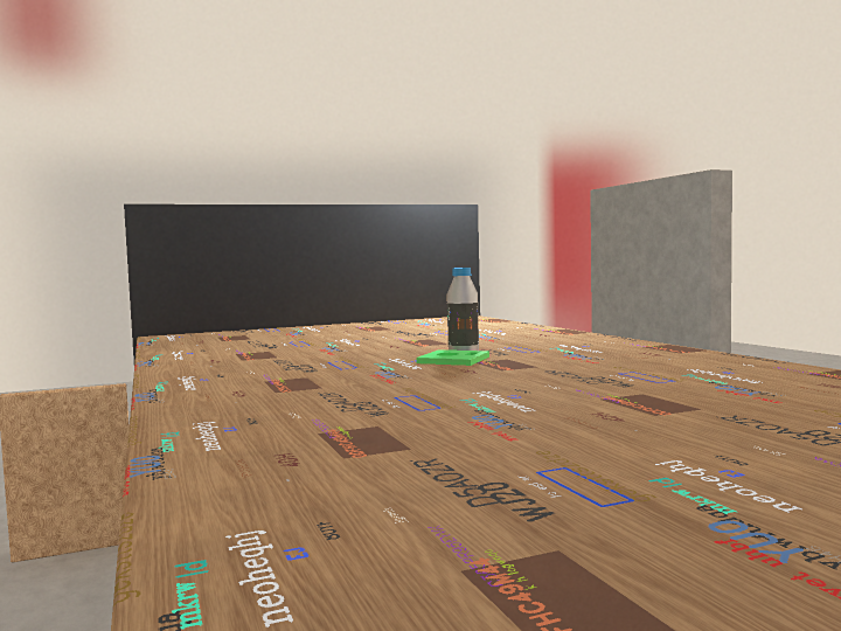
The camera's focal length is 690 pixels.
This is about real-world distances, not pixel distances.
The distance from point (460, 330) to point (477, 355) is 85 mm.
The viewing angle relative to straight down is 85 deg.
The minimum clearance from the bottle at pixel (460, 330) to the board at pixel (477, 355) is 9 mm.
